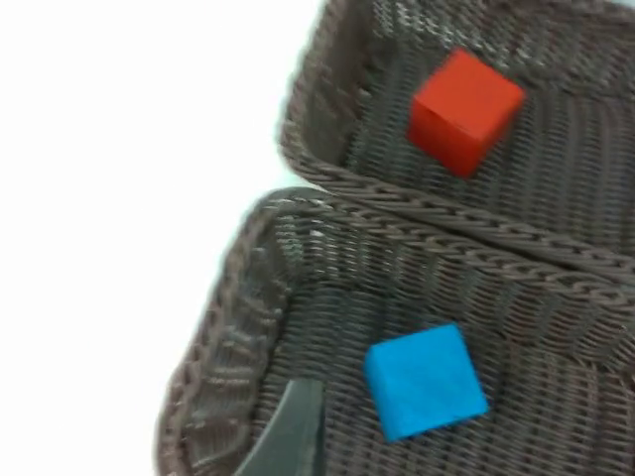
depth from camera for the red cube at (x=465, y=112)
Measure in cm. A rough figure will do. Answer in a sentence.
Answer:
From where the picture was taken, the red cube at (x=465, y=112) is about 38 cm away.
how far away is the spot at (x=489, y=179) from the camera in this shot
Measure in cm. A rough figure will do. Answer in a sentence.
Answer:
The estimated depth of the spot at (x=489, y=179) from the camera is 42 cm.
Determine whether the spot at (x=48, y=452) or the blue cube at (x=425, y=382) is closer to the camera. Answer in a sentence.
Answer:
When the spot at (x=48, y=452) and the blue cube at (x=425, y=382) are compared by distance to the camera, the closer is the blue cube at (x=425, y=382).
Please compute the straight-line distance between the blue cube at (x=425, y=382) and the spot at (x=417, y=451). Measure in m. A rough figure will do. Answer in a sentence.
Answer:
distance from the blue cube at (x=425, y=382) to the spot at (x=417, y=451) is roughly 0.06 m
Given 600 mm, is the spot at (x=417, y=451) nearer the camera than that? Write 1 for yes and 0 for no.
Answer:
1
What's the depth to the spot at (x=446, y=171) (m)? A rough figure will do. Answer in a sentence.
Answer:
Looking through the camera, the spot at (x=446, y=171) is about 0.42 m away.
